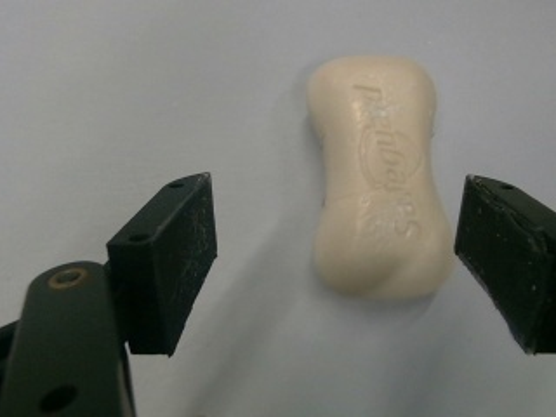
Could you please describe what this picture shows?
A cream-coloured bar of soap with raised lettering lies on a plain pale grey surface, with the dark jaws of a gripper on either side.
Estimate the distance between the camera and pixel (358, 202).
129 mm
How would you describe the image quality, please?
Slightly soft and grainy.
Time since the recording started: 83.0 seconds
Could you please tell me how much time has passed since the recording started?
83.0 seconds have passed since the recording started.
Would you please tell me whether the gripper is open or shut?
The gripper is open.
